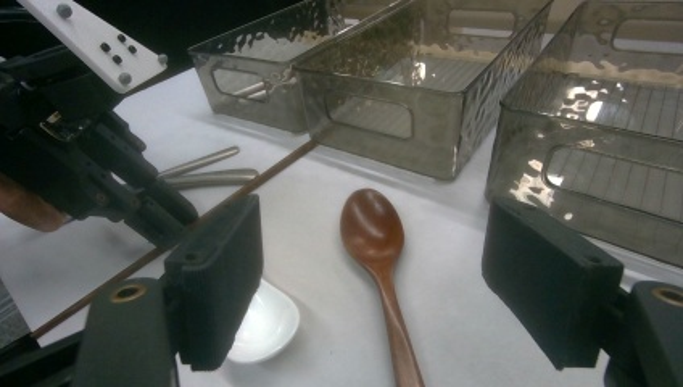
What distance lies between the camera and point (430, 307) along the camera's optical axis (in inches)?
7.86

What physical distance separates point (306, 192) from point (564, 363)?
0.771 ft

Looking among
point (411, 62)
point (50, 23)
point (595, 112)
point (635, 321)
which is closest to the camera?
point (635, 321)

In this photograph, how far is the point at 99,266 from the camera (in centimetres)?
25.5

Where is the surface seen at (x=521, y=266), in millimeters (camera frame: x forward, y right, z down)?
(84, 43, 18)

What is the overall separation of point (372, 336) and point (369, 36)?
0.336m

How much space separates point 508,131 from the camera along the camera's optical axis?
0.211 m

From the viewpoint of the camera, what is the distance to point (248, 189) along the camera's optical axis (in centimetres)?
30.6

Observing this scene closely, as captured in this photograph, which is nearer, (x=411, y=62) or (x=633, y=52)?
(x=633, y=52)

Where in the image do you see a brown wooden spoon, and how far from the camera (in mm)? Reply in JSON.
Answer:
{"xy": [374, 234], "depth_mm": 223}

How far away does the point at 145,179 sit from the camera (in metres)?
0.249

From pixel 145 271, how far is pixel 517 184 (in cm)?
26.1

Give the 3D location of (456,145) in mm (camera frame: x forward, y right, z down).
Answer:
(258, 85, -35)

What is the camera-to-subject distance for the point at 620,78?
0.365 m

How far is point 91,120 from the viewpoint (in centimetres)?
22.0

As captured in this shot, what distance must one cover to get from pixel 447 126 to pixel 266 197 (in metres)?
0.153

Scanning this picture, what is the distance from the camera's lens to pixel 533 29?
0.336 meters

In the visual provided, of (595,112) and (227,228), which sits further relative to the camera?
(595,112)
